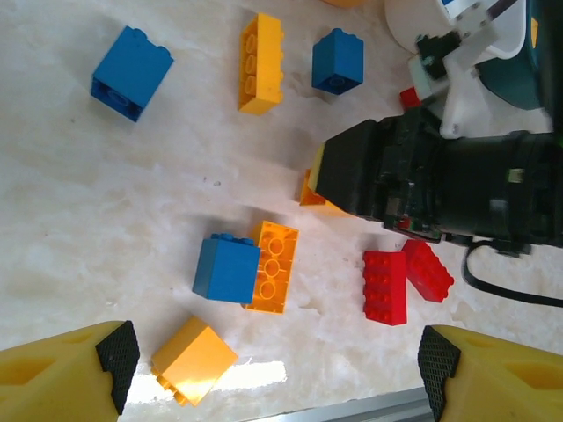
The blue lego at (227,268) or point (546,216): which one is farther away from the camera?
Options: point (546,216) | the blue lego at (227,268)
the blue lego at (227,268)
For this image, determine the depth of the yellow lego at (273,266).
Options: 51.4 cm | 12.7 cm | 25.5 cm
25.5 cm
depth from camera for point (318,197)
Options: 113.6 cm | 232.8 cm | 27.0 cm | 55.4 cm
27.0 cm
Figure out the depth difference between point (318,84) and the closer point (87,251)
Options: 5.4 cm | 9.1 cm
9.1 cm
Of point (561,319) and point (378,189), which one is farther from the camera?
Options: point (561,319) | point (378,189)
point (561,319)
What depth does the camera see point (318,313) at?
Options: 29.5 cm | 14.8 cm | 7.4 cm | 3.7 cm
29.5 cm
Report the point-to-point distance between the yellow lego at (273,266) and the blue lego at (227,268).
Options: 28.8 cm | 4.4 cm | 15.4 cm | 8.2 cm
4.4 cm
